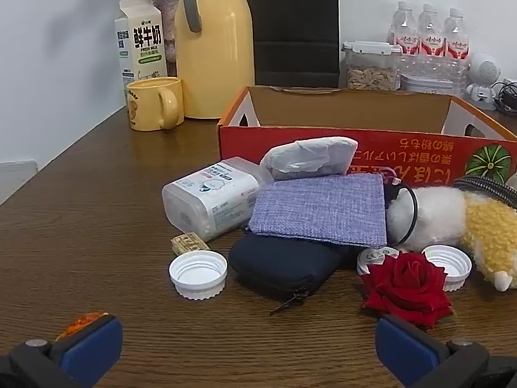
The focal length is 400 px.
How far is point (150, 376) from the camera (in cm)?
21.9
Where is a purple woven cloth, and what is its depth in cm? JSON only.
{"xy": [339, 209], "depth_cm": 29.5}
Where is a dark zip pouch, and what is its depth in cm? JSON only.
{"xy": [286, 269], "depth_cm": 26.3}
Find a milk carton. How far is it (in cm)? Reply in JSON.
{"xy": [138, 28], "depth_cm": 68.2}
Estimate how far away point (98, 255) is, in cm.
33.3
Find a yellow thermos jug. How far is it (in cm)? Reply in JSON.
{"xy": [212, 16], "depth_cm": 60.0}
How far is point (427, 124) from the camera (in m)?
0.579
